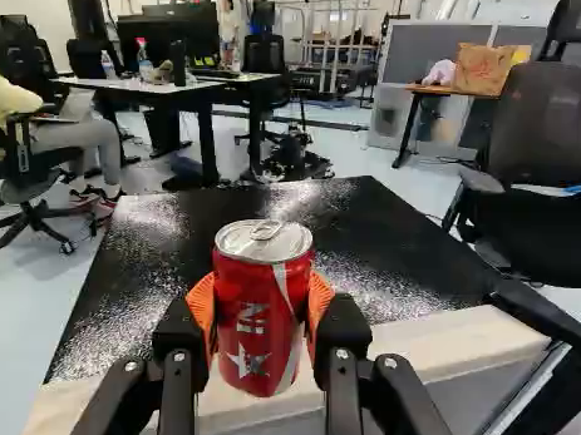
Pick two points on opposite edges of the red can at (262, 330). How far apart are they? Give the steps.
Real size ≈ 10.8 cm
Opposite edges: (262, 220), (262, 396)
Size in the image = 396 - 220 = 176 px
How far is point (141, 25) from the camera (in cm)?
188.9
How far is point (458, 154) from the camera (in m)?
3.05
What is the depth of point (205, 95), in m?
1.78
